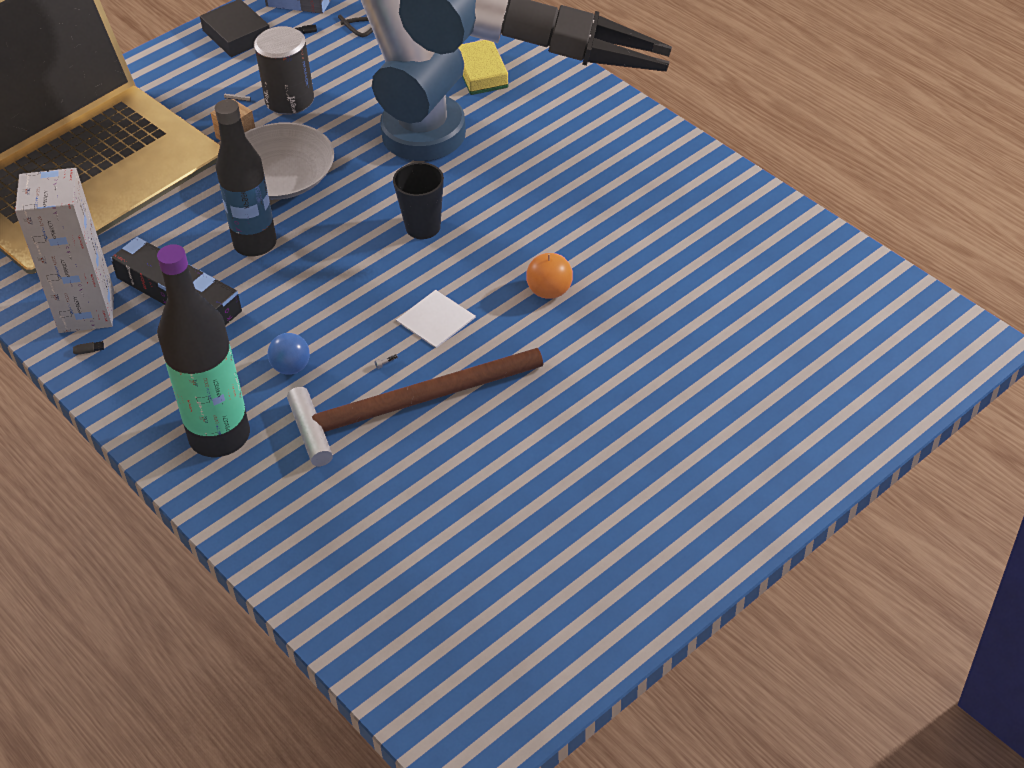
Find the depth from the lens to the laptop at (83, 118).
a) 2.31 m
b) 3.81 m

a)

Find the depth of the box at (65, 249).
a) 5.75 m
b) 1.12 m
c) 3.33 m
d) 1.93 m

d)

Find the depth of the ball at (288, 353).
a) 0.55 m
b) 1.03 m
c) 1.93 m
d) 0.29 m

c)

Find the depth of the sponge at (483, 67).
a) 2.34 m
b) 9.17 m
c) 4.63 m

a)

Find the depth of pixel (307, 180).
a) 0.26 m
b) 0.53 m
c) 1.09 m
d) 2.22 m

d)

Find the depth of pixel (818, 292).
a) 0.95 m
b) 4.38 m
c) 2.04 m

c)

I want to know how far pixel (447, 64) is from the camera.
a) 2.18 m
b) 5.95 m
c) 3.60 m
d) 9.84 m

a)

